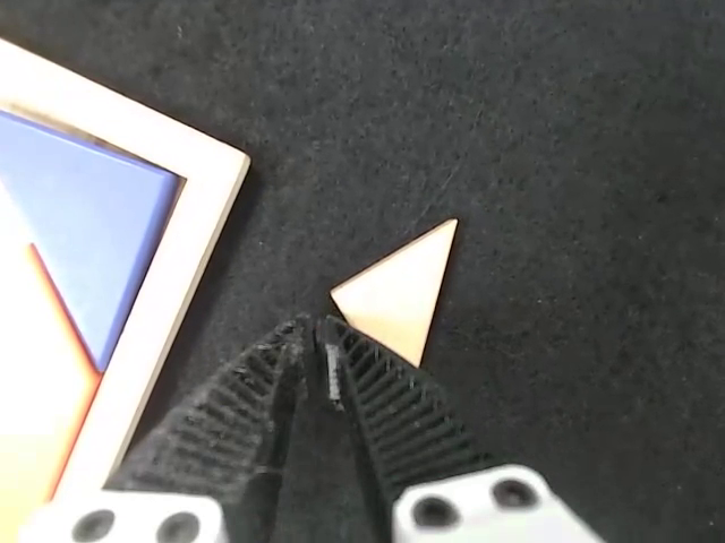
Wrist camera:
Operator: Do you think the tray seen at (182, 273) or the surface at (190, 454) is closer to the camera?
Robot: surface at (190, 454)
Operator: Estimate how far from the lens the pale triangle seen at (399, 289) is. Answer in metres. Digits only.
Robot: 0.129
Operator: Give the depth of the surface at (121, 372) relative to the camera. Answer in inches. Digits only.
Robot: 5.0
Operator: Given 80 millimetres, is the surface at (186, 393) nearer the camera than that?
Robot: No
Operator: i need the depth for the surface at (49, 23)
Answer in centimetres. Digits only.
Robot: 12.1
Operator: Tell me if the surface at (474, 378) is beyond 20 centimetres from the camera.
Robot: No
